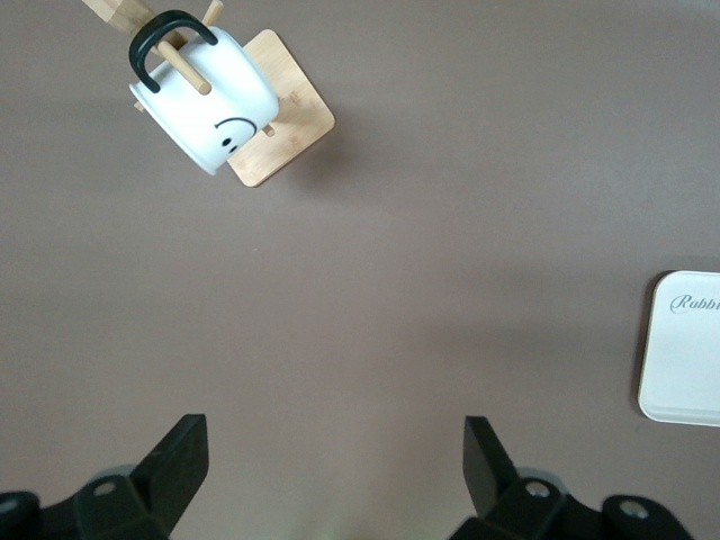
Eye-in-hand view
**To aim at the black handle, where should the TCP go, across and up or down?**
I'd say 4.8 inches left and 8.9 inches up.

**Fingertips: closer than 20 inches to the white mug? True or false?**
true

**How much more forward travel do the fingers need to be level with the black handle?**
Estimated 6.0 inches.

